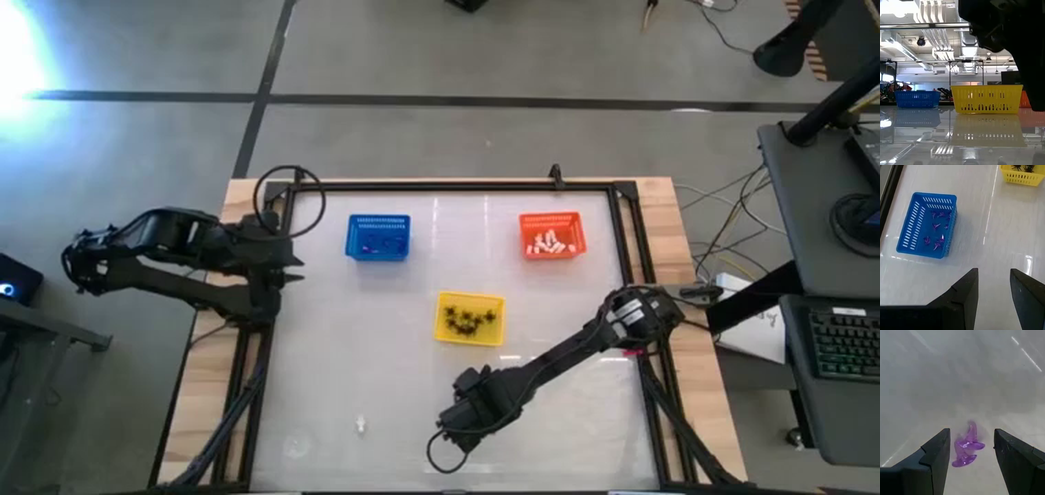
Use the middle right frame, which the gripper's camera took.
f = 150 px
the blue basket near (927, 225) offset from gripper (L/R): 15.5 cm to the left
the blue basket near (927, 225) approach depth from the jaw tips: 29.7 cm
